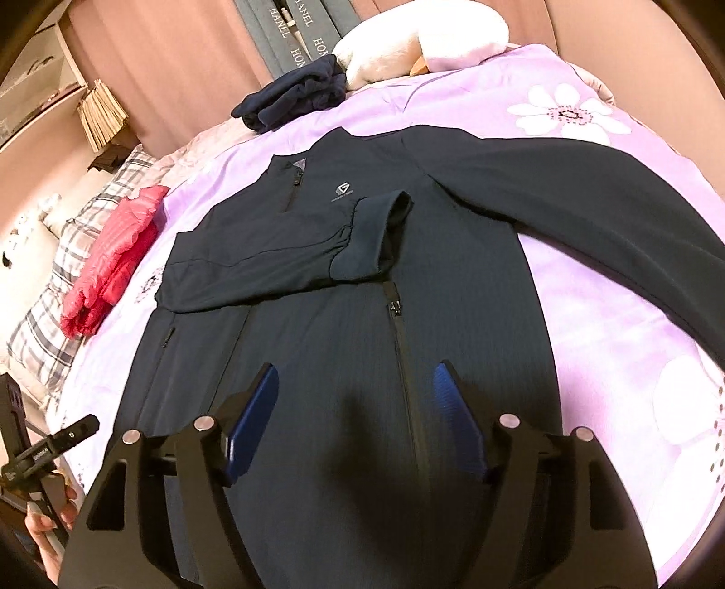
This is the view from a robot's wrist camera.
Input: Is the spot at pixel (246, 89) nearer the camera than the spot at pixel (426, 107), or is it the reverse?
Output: the spot at pixel (426, 107)
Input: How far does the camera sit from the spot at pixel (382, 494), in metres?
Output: 0.132 m
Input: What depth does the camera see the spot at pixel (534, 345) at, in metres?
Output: 0.145 m
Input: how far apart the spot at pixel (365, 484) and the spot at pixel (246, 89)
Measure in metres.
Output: 1.548 m
